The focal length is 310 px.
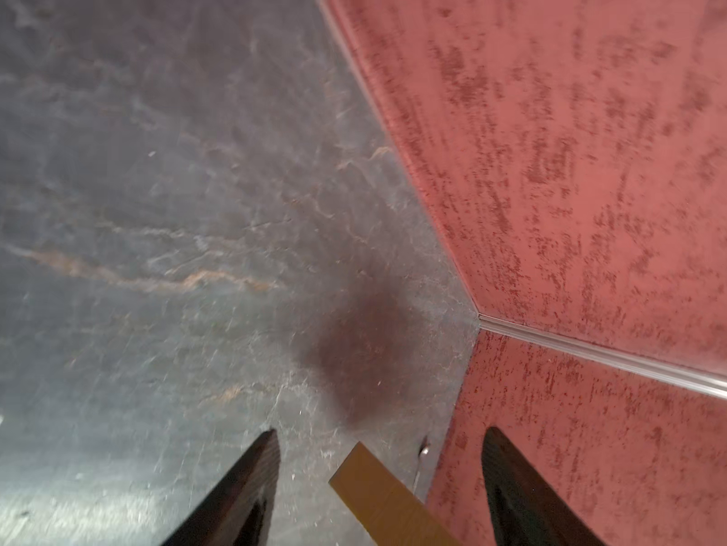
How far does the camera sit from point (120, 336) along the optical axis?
23.0cm

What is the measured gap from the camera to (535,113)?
32.6 centimetres

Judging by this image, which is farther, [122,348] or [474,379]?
[474,379]

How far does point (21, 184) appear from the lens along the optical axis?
18.3 cm

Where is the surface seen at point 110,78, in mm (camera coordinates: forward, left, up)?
(202, 159, 115)

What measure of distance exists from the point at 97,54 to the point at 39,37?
0.080ft

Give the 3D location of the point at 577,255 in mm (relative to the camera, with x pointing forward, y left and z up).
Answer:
(493, -359, 27)

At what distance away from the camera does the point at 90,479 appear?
9.12 inches

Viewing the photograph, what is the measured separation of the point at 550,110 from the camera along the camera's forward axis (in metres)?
0.32

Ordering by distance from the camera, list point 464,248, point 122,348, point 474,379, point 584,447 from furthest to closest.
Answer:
point 474,379
point 584,447
point 464,248
point 122,348

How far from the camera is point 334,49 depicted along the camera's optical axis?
0.33 meters

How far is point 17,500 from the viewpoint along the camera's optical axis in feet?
0.67

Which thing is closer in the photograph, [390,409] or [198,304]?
[198,304]

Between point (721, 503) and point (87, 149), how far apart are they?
3.648 feet

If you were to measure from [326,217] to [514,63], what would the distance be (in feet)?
0.80

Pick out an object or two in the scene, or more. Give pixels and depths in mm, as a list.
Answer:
- box (386, 501): 248 mm

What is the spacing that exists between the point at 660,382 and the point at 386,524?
0.86 metres

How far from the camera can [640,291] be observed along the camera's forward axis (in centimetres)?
49.8
